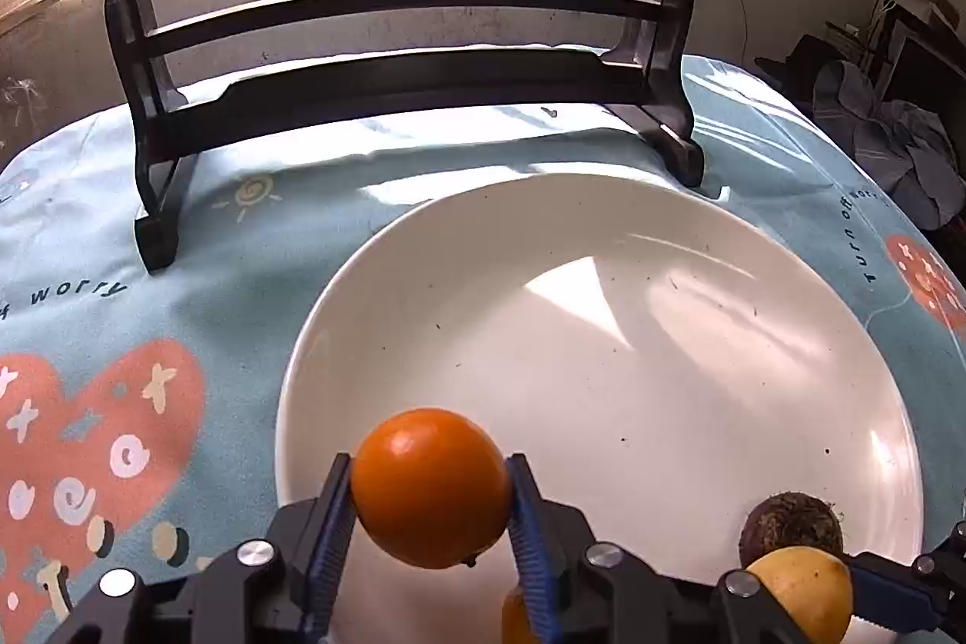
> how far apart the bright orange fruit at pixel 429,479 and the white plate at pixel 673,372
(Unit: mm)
About 131 millimetres, straight-line.
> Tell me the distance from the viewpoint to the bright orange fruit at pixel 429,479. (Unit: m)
Maybe 0.096 metres.
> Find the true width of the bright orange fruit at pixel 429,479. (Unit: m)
Looks like 0.035 metres.
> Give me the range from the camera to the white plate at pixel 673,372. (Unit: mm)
Its depth is about 178 millimetres.
